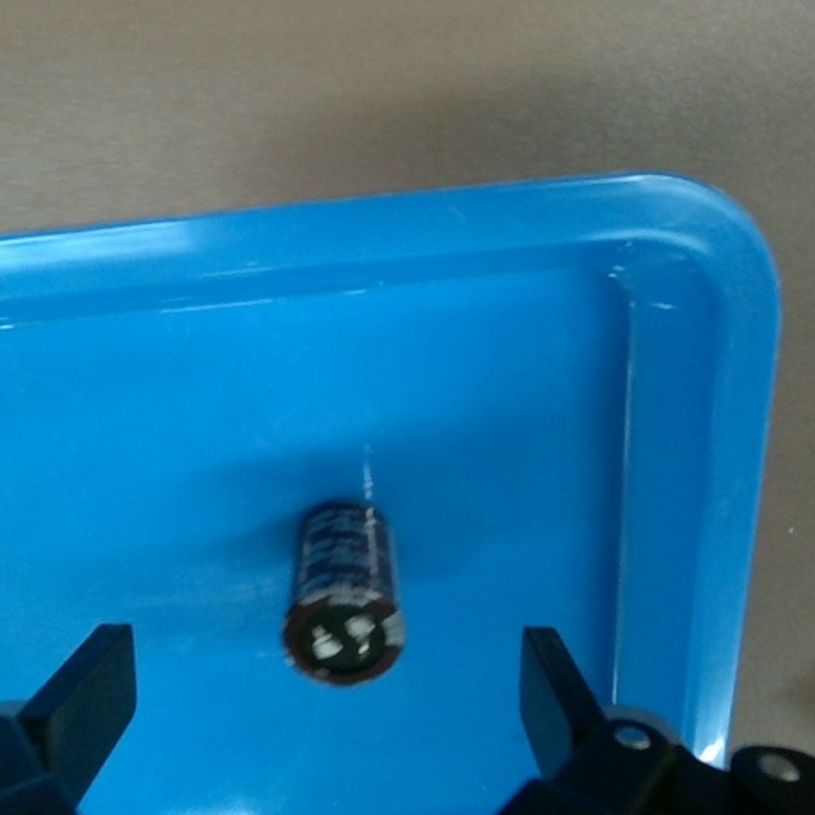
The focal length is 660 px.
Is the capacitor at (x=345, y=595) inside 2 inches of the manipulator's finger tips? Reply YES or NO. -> YES
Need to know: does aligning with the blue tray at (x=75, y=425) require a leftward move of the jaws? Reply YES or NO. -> YES
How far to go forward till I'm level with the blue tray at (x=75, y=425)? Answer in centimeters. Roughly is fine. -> About 3 centimeters.
